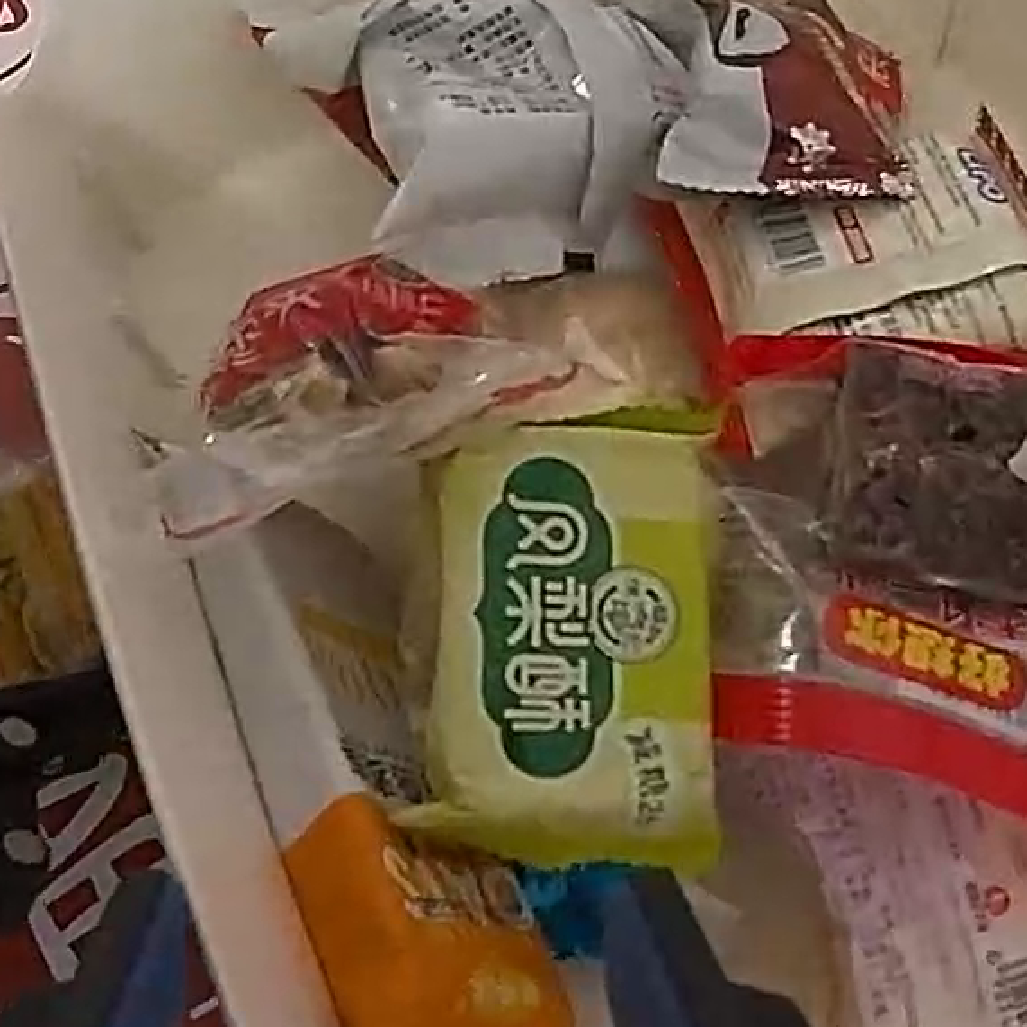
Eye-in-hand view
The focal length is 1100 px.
The span of the green packet at <574, 535> from edge to edge is 0.039 meters.
Physically, the green packet at <574, 535> is about 0.064 meters in length.
The camera sees the green packet at <574, 535> at a depth of 0.155 meters.
